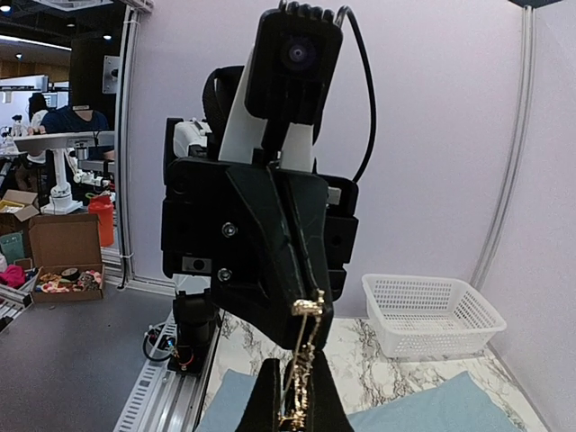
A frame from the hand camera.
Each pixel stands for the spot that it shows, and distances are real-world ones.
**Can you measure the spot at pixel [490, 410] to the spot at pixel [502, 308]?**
It comes to 12.7 inches.

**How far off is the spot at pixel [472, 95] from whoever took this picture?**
It's about 25.9 inches away.

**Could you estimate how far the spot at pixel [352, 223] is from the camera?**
Its depth is about 6.5 inches.

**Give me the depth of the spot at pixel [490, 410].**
I'd estimate 17.7 inches.

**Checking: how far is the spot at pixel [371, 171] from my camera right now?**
The depth is 28.5 inches.

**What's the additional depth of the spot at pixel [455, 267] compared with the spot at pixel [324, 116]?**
Approximately 5.3 inches.

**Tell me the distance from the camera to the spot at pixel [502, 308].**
26.6 inches, roughly.

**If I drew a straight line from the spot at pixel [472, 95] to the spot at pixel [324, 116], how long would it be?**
About 16.1 inches apart.

